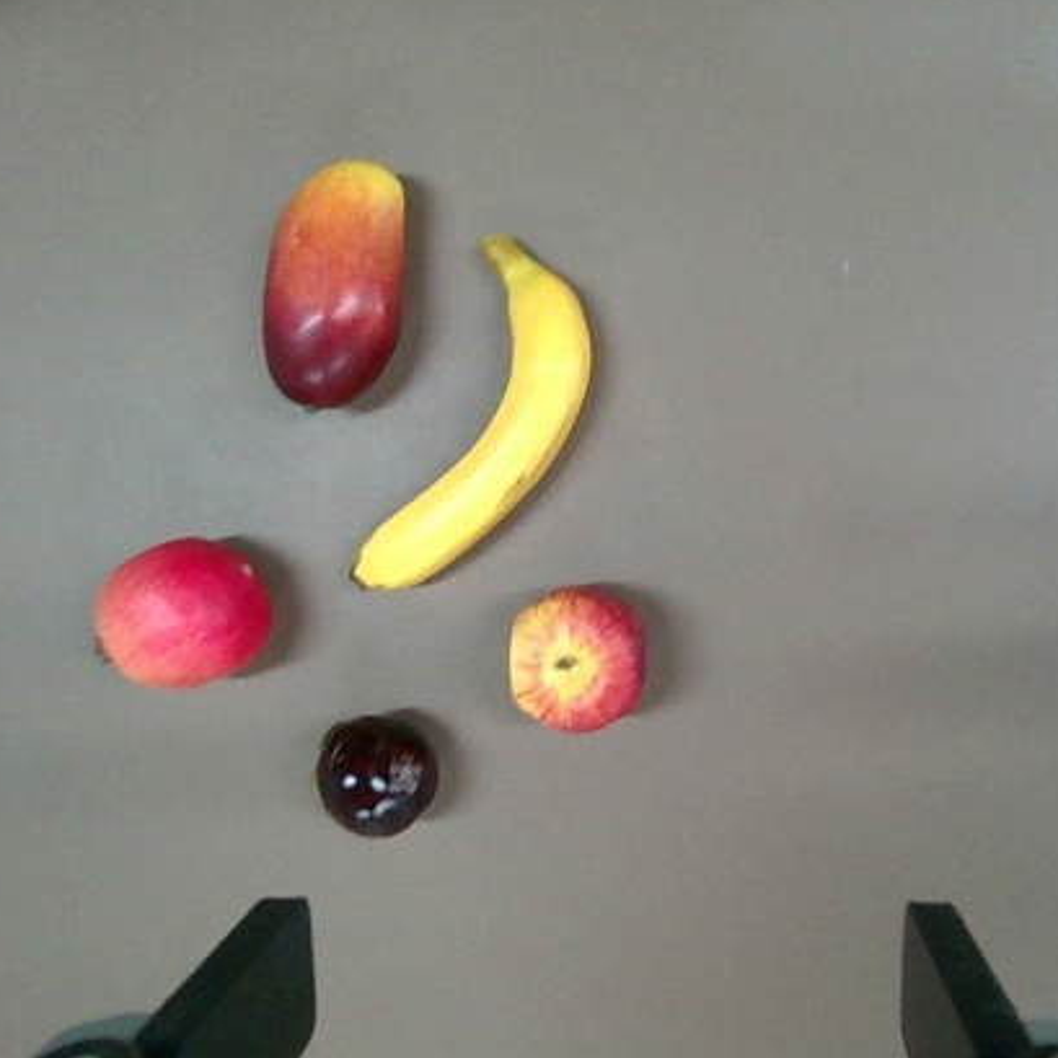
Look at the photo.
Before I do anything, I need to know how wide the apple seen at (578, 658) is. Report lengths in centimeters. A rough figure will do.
approx. 6 cm
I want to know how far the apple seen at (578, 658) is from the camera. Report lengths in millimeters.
approx. 467 mm
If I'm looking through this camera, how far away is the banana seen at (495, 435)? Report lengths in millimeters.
approx. 488 mm
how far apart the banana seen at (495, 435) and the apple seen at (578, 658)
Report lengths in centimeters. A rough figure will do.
approx. 12 cm
